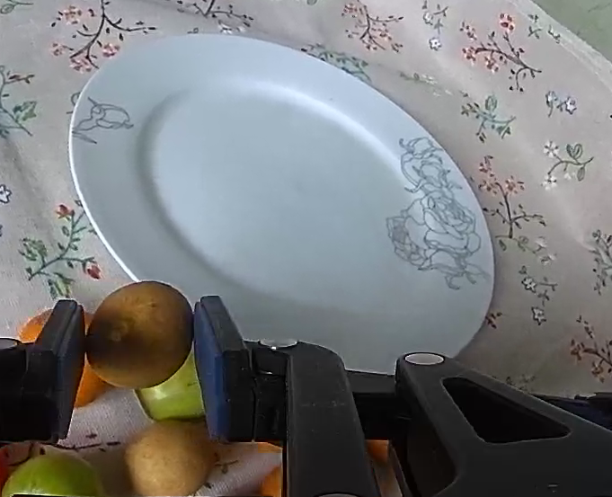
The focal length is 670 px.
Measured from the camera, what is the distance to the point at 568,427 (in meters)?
0.085

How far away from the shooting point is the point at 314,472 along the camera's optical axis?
0.246 ft

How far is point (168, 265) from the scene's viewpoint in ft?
0.780

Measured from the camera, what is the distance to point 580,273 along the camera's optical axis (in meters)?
0.365

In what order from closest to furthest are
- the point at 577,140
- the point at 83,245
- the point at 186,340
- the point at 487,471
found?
the point at 487,471
the point at 186,340
the point at 83,245
the point at 577,140

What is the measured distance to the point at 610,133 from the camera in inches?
14.47

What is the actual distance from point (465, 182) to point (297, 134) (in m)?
0.094

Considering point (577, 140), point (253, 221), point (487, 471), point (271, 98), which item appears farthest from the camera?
point (577, 140)

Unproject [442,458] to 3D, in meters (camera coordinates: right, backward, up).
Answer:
(0.018, -0.080, -0.026)

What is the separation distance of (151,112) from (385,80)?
0.161 meters

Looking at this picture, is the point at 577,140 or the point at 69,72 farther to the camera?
the point at 577,140

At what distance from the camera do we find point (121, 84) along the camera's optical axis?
0.288 meters

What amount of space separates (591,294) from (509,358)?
9.3 cm

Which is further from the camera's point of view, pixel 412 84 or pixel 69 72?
pixel 412 84

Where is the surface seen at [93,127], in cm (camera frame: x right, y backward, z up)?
(-8.7, -26.2, 5.0)

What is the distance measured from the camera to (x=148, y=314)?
151mm

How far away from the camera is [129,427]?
214 mm

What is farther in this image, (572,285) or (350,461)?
(572,285)

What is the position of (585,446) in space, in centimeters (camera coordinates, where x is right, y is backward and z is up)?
(3.6, -7.8, -2.5)

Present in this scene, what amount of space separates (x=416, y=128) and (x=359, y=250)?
101 mm

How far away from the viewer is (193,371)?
0.207 metres

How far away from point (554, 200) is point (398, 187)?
0.129 metres
